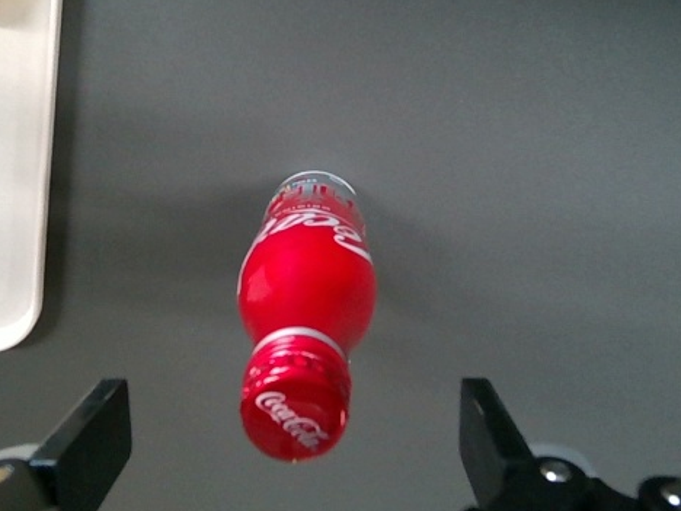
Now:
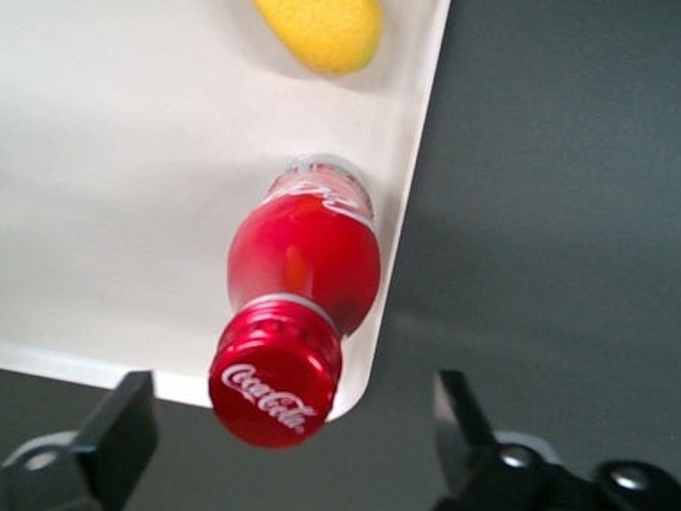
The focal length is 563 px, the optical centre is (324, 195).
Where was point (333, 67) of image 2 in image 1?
out of view
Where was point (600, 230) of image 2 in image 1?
[253, 161]
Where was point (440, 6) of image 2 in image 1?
out of view
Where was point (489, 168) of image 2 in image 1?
[137, 100]
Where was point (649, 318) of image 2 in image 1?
hidden
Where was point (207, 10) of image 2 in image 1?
out of view
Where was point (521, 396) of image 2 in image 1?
[200, 325]
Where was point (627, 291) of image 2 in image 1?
hidden
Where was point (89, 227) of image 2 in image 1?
out of view
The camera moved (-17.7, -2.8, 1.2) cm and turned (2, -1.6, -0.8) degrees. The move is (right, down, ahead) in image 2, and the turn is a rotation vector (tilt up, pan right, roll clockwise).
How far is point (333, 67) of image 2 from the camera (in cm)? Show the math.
In image 1: out of view, so can't triangulate
Estimated depth ~ 24.6 cm
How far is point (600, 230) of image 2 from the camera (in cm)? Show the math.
In image 1: (253, 161)
Lens distortion: small
Without the rotation = (253, 161) rotated by (-2, 1.6, 0.8) degrees = (269, 180)
Parallax in x = 269 - 600 = -331 px
Pixels from centre = 269 - 324 = -55 px
Depth = (focal length * move right - pixels from centre * move ahead) / parallax = (563 * (-17.7) - (-55) * 1.2) / (-331) = (-9965.1 - (-66)) / (-331) = -9899.1 / (-331) = 29.9 cm
